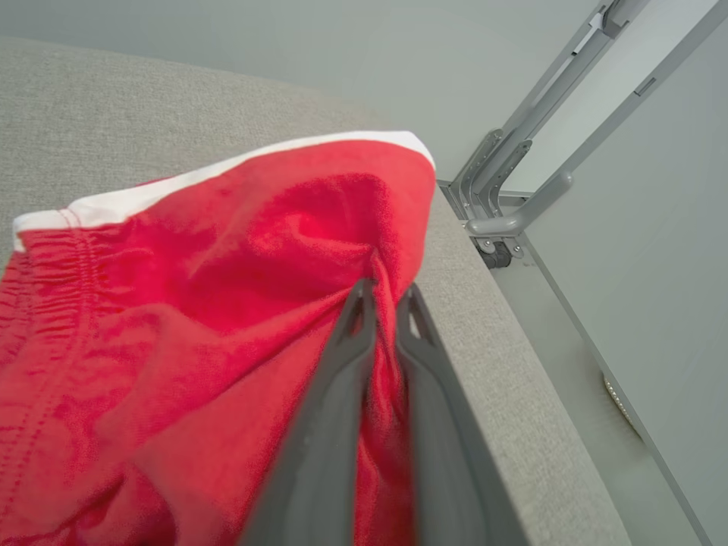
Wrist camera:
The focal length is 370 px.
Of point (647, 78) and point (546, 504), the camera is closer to point (546, 504).
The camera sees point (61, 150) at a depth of 18.8 centimetres.
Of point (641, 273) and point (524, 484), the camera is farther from point (641, 273).
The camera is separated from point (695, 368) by 48.7 centimetres.
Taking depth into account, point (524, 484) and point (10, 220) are 26.4 centimetres apart.
